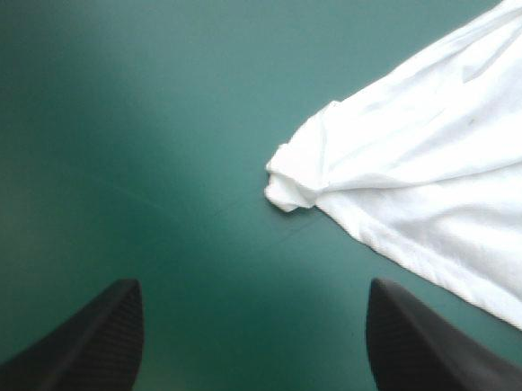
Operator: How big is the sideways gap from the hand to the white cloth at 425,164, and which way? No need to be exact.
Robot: Best guess: 12 centimeters to the right.
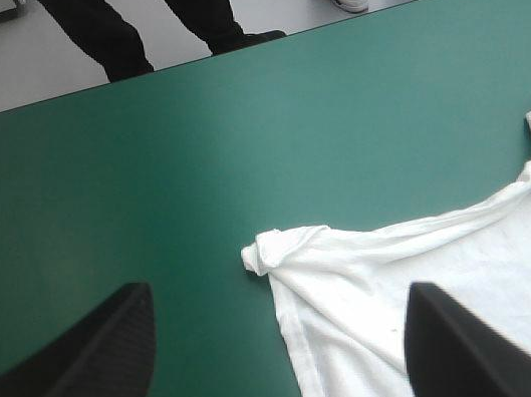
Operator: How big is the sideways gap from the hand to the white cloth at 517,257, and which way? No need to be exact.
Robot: Best guess: 22 centimeters to the right.
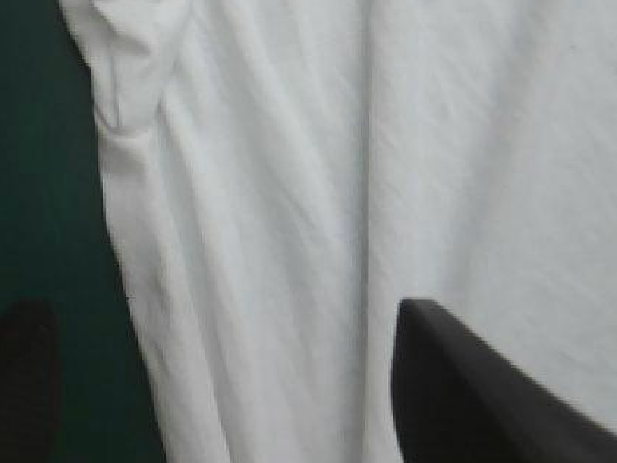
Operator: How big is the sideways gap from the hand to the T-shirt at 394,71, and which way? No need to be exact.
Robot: Best guess: 6 centimeters to the right.
